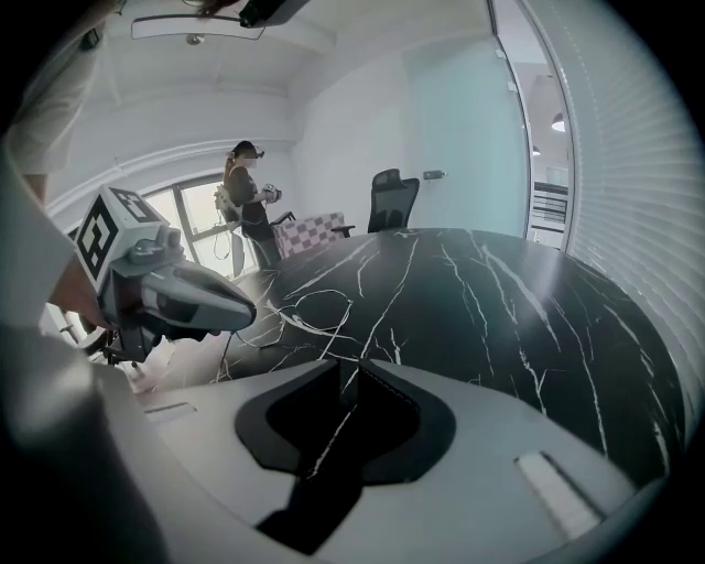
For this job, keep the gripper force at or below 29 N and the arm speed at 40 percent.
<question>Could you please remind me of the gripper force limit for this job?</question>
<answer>The gripper force limit for this job is 29 N.</answer>
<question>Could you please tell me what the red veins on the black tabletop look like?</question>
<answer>The veins are actually white, thin and jagged.</answer>
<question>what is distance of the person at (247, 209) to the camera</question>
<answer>about 4.2 ft</answer>
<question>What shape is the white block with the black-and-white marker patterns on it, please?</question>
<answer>Roughly a cube.</answer>
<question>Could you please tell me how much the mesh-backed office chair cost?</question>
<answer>I'm sorry, but the photo can't tell me the chair's price.</answer>
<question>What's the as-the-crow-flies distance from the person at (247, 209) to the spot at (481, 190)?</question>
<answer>about 6.6 ft</answer>
